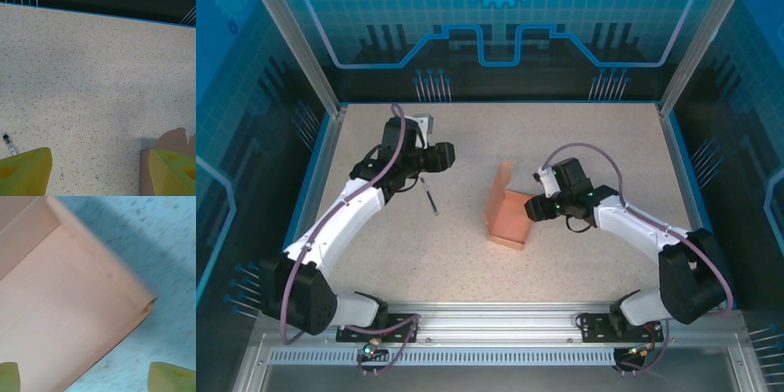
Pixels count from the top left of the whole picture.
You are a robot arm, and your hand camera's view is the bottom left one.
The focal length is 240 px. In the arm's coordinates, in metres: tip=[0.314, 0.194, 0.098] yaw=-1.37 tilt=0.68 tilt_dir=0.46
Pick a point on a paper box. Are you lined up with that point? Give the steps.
Paper box: pixel (36, 313)
Where the gripper would land, going straight down: (107, 354)
Offset right in the image: about -0.057 m
Offset up in the image: about 0.032 m
Image right, in the arm's axes = (cos(yaw), sin(yaw)) = (cos(-1.37), sin(-1.37)) = (0.199, -0.980)
Image up, in the arm's axes = (-sin(yaw), cos(yaw)) = (0.980, 0.199)
Move = offset right * image right + offset up * image up = -0.057 * (0.199, -0.980) + 0.032 * (0.980, 0.199) = (0.020, 0.062) m
Target = tip + move = (0.314, 0.194) + (0.020, 0.062) = (0.334, 0.256) m
Length of the move = sqrt(0.020^2 + 0.062^2) = 0.065 m
Lined up (within 0.02 m)? 0.065 >= 0.02, so no
